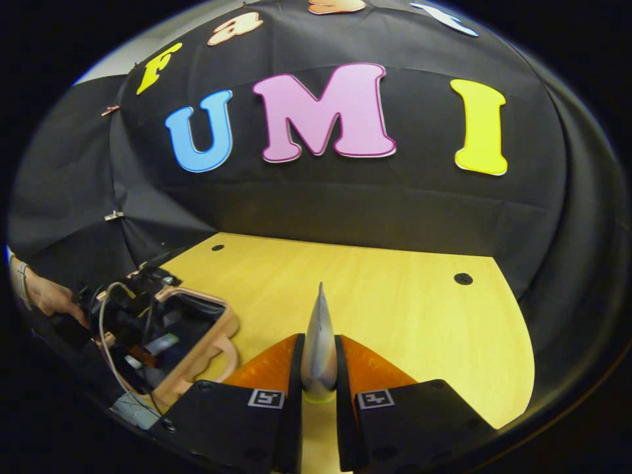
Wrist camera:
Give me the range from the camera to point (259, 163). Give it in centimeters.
56.9
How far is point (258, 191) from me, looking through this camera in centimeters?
64.0
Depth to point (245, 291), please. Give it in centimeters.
51.6
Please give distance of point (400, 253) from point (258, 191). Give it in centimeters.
50.0
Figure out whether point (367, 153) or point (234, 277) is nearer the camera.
point (367, 153)
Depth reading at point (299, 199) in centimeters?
62.2
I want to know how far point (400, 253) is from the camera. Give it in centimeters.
61.1
